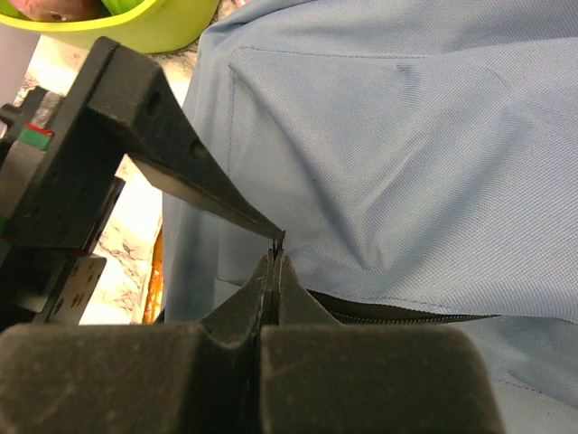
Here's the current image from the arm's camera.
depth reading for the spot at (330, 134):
18.2 centimeters
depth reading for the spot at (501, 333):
17.9 centimeters
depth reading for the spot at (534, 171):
15.2 centimeters
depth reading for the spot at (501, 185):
15.5 centimeters
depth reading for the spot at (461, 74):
17.4 centimeters
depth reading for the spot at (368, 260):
17.2 centimeters
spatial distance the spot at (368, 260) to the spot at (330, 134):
6.7 centimeters
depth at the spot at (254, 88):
19.7 centimeters
